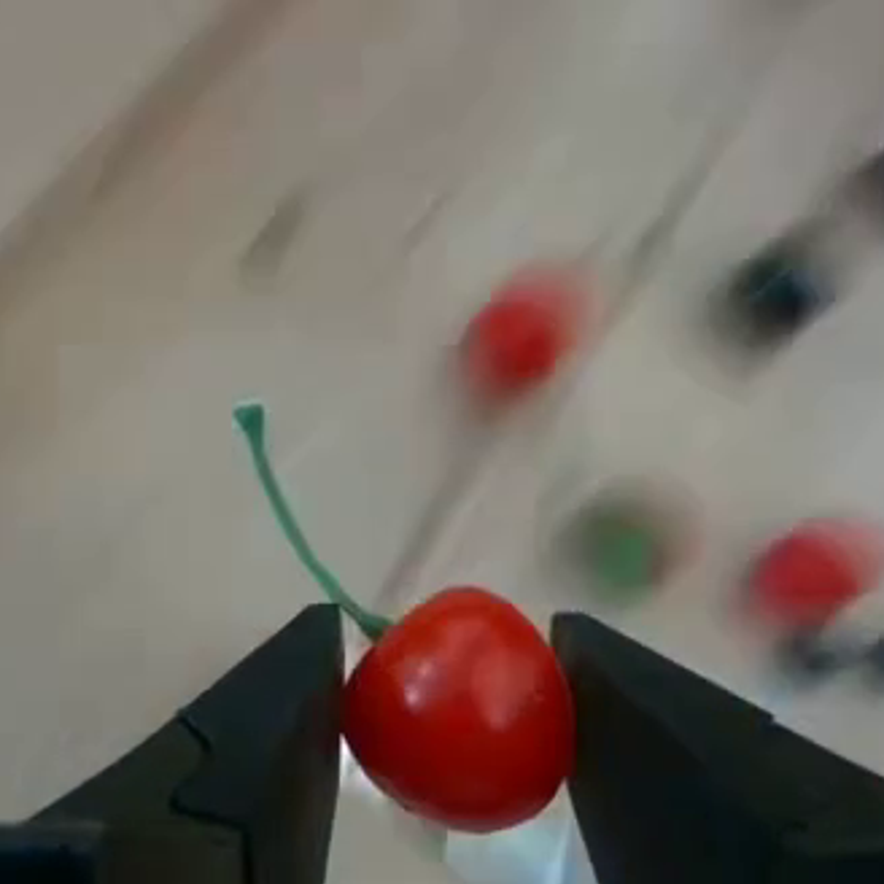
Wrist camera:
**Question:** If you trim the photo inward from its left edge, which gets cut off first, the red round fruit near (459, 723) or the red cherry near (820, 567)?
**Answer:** the red round fruit

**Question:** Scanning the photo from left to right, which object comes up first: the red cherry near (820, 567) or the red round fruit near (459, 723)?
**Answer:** the red round fruit

